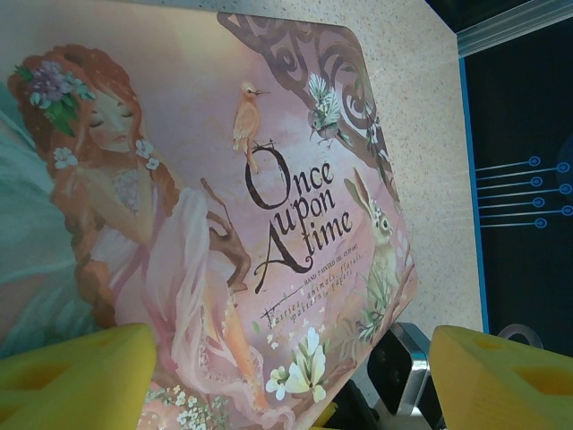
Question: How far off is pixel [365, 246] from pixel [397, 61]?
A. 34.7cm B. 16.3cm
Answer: A

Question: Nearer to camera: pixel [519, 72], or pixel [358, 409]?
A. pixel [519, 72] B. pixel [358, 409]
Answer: B

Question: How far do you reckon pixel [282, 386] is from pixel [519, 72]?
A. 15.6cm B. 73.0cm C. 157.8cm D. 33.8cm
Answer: B

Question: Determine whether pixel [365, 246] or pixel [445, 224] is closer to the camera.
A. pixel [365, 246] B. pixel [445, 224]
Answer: A

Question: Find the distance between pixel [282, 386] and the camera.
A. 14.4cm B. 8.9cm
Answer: A

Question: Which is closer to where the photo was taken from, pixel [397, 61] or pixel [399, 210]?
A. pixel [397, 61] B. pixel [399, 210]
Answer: B

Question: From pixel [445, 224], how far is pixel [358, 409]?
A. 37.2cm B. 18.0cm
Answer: A

